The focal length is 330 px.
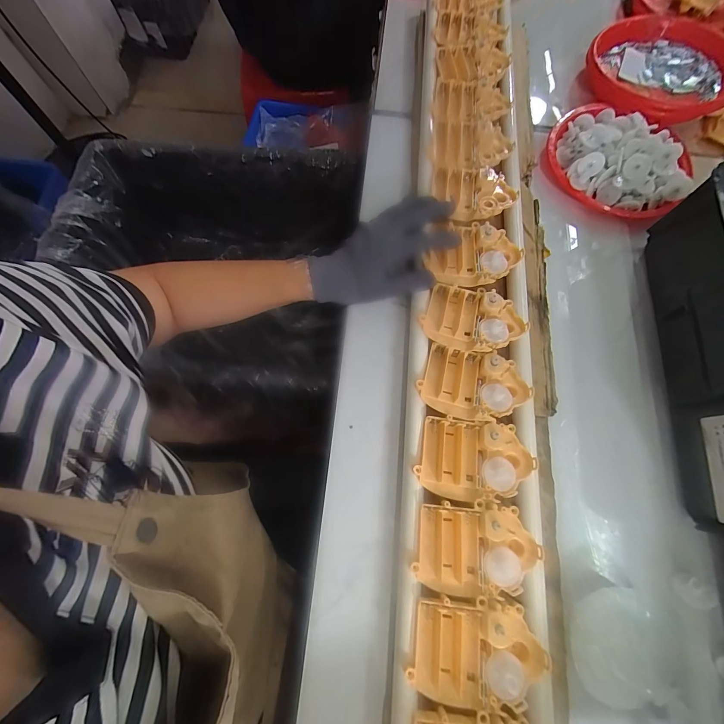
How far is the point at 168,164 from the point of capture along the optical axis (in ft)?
1.907

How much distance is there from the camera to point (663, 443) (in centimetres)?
34.7

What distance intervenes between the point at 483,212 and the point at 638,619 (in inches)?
15.96

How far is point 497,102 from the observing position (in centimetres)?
43.4

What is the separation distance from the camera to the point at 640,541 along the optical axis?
33.1 cm

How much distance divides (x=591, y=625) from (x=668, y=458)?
0.191 m

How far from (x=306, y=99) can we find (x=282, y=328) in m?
0.592

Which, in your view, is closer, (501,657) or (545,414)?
(501,657)

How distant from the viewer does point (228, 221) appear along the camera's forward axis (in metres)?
0.681

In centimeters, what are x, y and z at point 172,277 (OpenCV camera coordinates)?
(-20.1, -9.0, 34.8)

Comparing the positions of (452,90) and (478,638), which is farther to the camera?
(452,90)

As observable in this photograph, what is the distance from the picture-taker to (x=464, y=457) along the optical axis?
0.303m

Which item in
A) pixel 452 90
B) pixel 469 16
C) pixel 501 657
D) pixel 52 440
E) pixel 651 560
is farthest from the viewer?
pixel 469 16

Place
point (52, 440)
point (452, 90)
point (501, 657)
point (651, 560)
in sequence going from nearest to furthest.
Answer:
point (52, 440), point (501, 657), point (651, 560), point (452, 90)

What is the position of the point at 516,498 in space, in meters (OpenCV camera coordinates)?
(0.136, 0.120, 0.288)

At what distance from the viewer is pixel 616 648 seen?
0.263 m

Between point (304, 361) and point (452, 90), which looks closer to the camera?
point (452, 90)

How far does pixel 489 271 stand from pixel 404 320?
0.106 metres

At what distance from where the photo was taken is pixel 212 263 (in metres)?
0.360

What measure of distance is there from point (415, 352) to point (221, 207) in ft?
1.798

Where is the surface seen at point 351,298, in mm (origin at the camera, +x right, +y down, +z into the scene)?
(-12, -70, 366)

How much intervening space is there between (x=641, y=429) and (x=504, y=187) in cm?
31.3

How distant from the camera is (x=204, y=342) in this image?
2.141 feet
